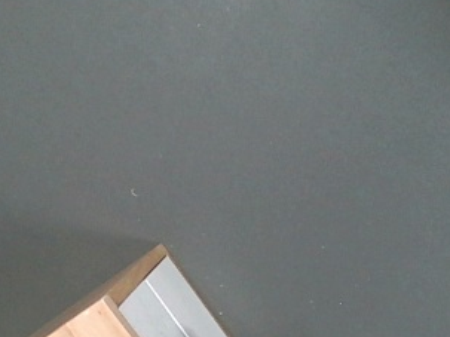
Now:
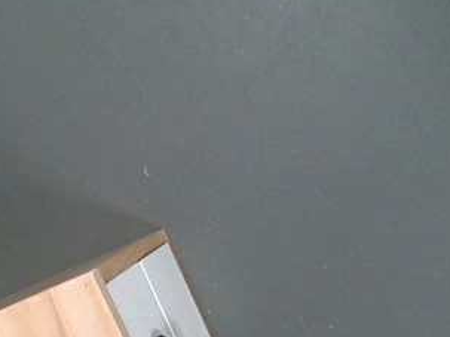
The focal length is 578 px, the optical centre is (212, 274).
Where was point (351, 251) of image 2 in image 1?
[344, 227]
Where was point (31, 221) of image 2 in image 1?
[34, 262]
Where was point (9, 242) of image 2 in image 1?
[17, 286]
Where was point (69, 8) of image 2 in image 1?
[28, 52]
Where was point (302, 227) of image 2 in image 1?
[293, 214]
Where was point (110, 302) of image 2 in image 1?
[125, 323]
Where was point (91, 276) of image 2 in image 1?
[102, 303]
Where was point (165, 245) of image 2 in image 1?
[166, 259]
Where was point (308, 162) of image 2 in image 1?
[285, 151]
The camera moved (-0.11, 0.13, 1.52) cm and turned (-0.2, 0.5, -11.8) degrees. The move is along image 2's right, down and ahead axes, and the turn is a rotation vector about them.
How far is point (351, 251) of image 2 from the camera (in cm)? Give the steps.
Match in image 1: (344, 227)
Lens distortion: small
Corrected for the turn = (344, 227) rotated by (0.2, -0.5, 11.8) degrees = (346, 253)
Shift in x = 346 - 351 = -5 px, too small to triangulate
Depth ≈ 53.7 cm
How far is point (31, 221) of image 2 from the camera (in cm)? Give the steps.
Match in image 1: (34, 262)
Lens distortion: small
Corrected for the turn = (34, 262) rotated by (0.2, -0.5, 11.8) degrees = (35, 223)
Shift in x = 35 - 31 = 4 px, too small to triangulate
Depth ≈ 57.2 cm
